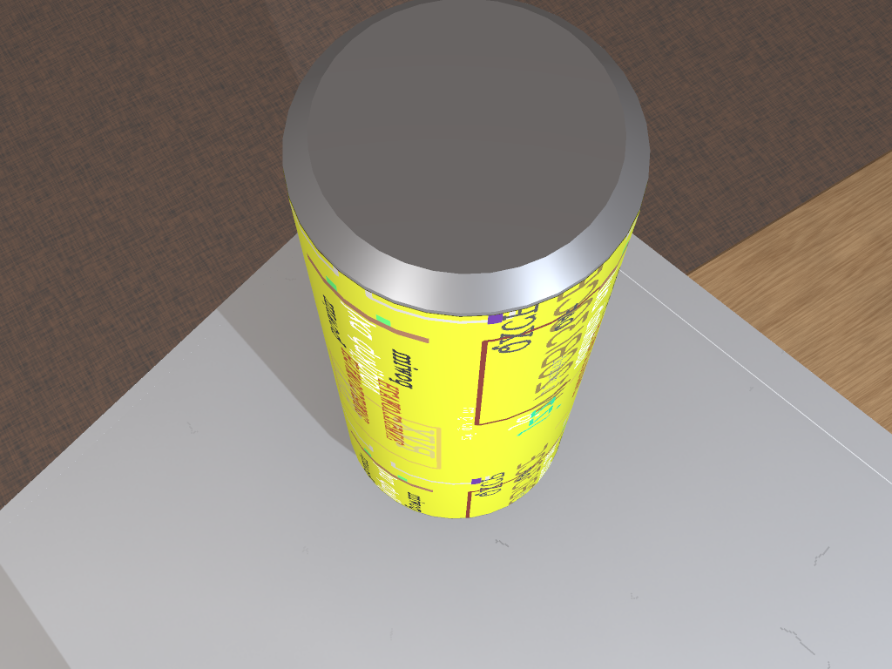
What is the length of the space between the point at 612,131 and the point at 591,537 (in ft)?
0.452

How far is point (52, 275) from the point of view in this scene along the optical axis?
1.543 meters

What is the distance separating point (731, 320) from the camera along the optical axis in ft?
0.967

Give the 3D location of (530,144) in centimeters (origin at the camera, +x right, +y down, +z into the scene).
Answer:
(1.2, -2.7, 16.0)

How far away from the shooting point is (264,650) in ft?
0.867

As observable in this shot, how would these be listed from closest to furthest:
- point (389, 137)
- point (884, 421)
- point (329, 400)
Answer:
point (389, 137)
point (329, 400)
point (884, 421)

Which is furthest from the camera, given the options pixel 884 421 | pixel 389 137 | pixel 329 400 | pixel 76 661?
pixel 884 421

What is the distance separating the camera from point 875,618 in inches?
10.53

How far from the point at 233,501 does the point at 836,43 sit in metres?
1.616

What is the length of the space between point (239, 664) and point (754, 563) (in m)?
0.123

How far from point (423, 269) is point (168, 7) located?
1.679 meters

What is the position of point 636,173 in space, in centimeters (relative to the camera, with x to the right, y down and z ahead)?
(2.7, -2.3, 16.1)

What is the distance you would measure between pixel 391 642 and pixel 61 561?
0.266ft

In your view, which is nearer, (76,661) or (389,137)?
(389,137)

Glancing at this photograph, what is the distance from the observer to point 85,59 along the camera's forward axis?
1.672 meters

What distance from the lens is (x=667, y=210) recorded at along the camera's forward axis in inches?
62.38

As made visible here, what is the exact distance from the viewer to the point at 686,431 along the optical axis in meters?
0.284

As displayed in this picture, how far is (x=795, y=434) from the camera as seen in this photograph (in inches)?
11.19

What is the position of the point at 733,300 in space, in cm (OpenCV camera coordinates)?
(20.5, -2.4, 81.1)

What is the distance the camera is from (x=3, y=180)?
159.7 cm

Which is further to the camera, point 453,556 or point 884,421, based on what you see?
point 884,421

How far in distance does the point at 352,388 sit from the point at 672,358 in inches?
4.34
